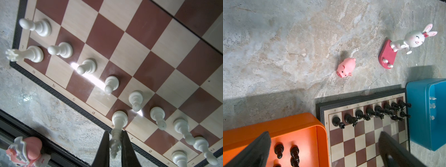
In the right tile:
The sideways correction needed to align the end effector with the orange tray seen at x=253, y=127 is 112 mm to the left.
The forward offset of the orange tray seen at x=253, y=127 from the gripper's fingertips along the tool axis is 65 mm.
